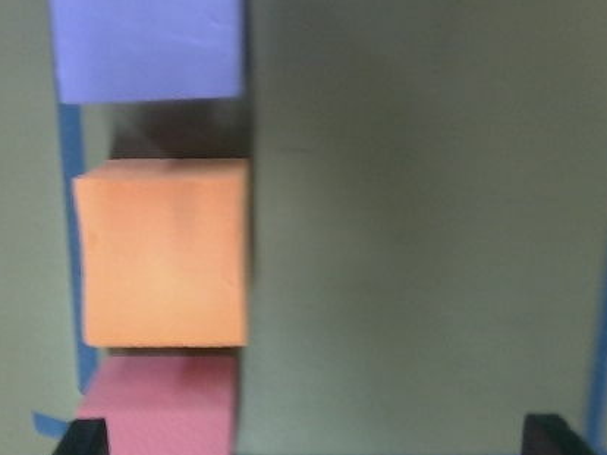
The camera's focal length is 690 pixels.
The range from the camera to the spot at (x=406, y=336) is 32.0 cm.
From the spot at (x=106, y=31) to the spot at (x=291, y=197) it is 10.9 cm.
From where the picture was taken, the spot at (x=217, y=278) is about 24.6 cm away.
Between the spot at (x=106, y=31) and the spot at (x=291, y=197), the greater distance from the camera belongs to the spot at (x=291, y=197).
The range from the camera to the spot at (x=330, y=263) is 30.9 cm.
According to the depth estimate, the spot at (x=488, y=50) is 29.3 cm from the camera.
